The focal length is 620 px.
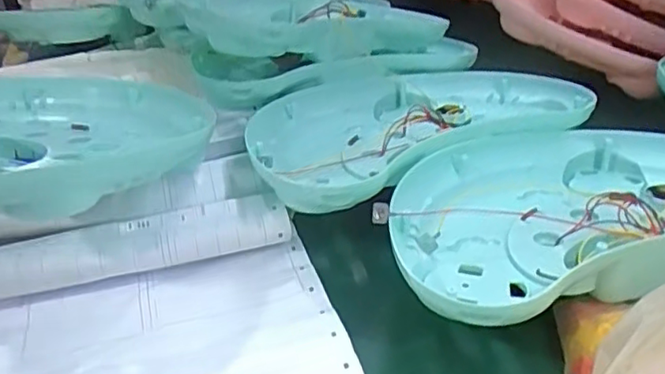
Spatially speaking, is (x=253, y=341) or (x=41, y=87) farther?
(x=41, y=87)

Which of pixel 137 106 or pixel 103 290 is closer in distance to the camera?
pixel 103 290

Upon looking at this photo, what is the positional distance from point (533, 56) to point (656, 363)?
0.509 m

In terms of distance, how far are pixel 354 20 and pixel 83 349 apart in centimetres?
41.1

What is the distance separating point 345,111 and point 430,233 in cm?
23.6

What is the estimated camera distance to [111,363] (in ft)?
1.348

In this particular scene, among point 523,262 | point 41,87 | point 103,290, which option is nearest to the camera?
point 523,262

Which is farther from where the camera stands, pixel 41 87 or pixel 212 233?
pixel 41 87

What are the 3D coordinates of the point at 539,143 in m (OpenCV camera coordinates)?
(0.180, -0.037, 0.538)

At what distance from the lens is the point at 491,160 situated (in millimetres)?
521

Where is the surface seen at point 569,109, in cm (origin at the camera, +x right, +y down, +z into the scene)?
(20.6, -6.8, 53.9)

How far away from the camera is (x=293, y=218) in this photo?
48.7 centimetres

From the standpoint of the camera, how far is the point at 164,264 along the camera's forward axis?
47.4 centimetres

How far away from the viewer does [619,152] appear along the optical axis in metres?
0.526

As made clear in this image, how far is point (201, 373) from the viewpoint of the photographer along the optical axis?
39.6 cm

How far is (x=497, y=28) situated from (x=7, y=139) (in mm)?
497

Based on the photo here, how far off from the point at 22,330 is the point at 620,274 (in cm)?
40.6

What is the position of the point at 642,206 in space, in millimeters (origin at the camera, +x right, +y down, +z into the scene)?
(218, 14, 437)

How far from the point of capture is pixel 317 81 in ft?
2.101

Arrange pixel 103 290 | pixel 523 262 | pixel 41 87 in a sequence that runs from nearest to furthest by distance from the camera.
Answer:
pixel 523 262 < pixel 103 290 < pixel 41 87

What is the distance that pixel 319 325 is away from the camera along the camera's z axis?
422mm

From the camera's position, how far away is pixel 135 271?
47.0cm

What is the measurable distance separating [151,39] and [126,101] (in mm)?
221
